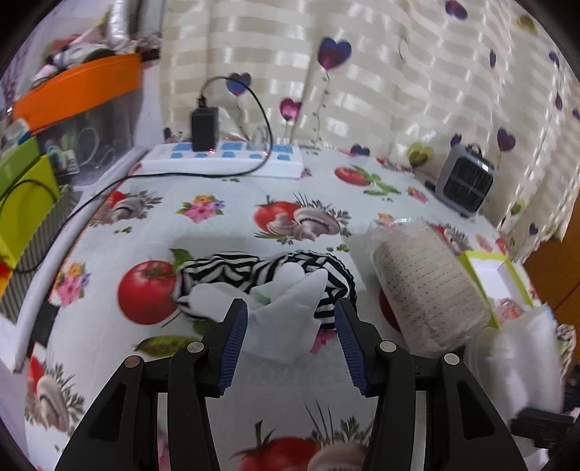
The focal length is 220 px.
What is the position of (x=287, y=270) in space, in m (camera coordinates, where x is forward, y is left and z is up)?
(0.142, 0.001, -0.016)

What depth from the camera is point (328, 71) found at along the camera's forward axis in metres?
0.296

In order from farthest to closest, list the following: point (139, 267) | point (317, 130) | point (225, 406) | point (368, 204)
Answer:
point (317, 130) > point (368, 204) > point (139, 267) > point (225, 406)

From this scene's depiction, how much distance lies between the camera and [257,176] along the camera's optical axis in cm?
31.9

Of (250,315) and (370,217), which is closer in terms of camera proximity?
(250,315)

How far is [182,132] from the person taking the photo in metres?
0.392

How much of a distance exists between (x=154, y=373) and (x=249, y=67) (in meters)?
0.424

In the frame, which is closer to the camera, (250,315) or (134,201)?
(250,315)

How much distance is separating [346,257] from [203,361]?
0.607ft

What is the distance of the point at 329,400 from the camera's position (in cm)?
13.1

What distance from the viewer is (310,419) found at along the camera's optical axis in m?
0.119

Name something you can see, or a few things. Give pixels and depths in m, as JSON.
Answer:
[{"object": "striped socks", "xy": [232, 269], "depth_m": 0.163}]

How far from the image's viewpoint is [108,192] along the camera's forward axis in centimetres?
24.9

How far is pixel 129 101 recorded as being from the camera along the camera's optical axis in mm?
301

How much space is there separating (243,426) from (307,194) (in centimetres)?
27.7

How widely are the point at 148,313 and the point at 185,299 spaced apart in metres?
0.045

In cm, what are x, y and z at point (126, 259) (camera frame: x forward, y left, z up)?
(18.2, 16.5, -1.4)

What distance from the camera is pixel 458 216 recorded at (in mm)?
362
